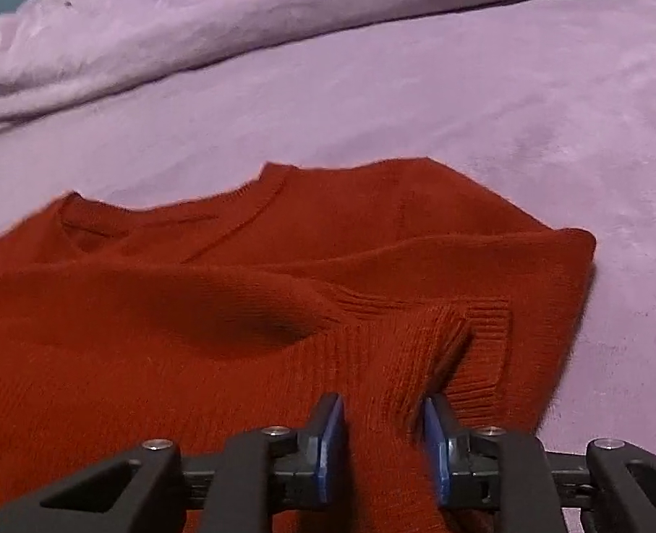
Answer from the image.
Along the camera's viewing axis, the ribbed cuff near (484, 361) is 161 mm out.
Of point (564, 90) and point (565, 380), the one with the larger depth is point (564, 90).
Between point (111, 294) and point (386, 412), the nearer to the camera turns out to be point (386, 412).
